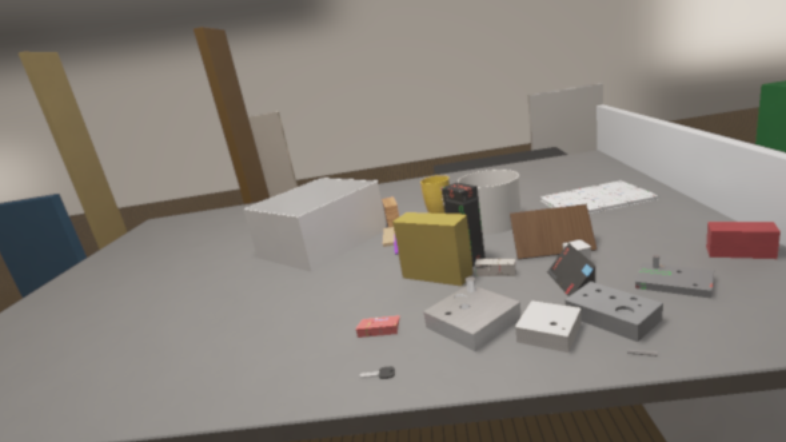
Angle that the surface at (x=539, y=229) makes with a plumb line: 37°
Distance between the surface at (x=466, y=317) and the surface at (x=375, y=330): 0.14 m
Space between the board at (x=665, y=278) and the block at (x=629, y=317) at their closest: 0.06 m
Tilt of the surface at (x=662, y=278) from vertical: 88°
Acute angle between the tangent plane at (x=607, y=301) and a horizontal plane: 2°
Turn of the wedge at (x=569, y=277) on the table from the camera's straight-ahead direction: 0°
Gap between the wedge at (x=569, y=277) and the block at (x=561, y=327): 0.06 m
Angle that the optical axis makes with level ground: 19°
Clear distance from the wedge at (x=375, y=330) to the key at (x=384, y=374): 0.08 m
